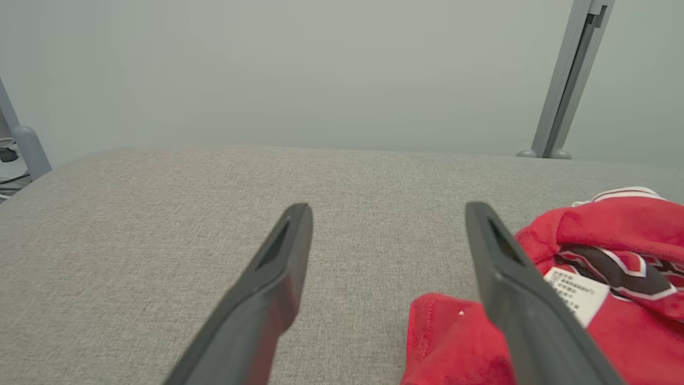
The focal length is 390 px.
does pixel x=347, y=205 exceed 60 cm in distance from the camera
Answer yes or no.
no
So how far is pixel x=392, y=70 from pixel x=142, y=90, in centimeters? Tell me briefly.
A string stretched from pixel x=392, y=70 to pixel x=142, y=90 would measure 44.3 cm.
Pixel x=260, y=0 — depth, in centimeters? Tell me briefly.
Along the camera's viewing axis, pixel x=260, y=0 is 62.1 cm out.
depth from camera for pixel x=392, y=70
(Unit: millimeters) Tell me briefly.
In this image, the depth of pixel x=392, y=70 is roughly 656 mm.
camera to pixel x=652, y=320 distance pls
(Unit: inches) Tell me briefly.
Pixel x=652, y=320 appears at a camera distance of 7.3 in.
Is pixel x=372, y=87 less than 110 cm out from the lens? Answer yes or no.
yes
